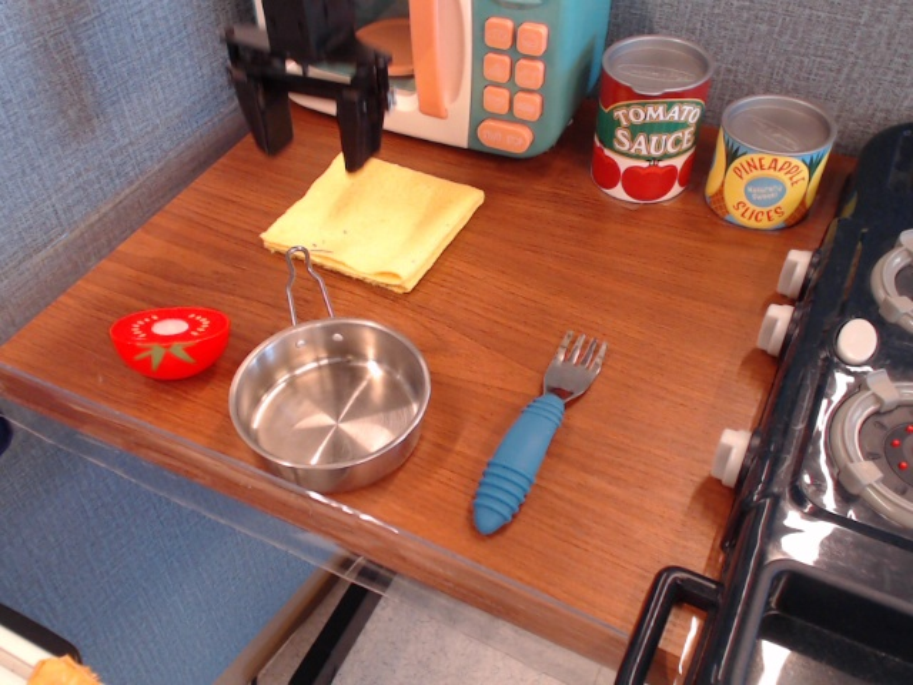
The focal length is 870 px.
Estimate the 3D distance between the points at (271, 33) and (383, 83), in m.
0.062
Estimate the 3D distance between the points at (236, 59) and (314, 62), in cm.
5.9
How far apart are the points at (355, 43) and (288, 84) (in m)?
0.044
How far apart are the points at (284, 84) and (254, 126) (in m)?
0.032
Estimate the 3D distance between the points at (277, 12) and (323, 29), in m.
0.024
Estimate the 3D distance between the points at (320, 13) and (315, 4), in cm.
0.6
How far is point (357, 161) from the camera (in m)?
0.476
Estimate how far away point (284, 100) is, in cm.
50.0
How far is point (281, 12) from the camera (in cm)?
43.5
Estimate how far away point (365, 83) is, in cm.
45.0
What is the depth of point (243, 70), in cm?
47.1
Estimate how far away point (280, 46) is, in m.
0.449
